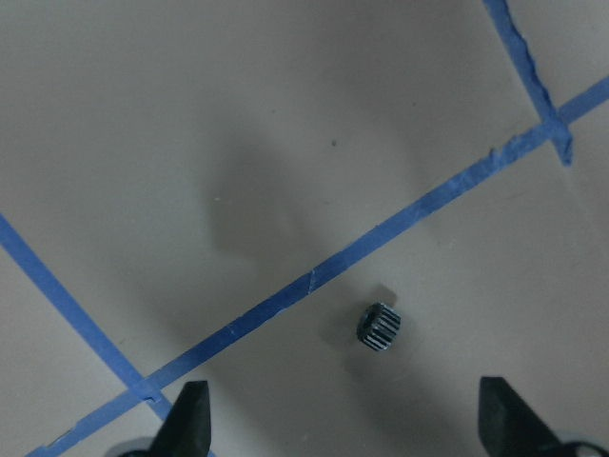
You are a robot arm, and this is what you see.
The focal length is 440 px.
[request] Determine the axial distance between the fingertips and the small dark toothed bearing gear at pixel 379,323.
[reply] 5.8 centimetres
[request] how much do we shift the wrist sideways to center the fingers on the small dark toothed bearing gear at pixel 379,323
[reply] 2.3 centimetres to the right
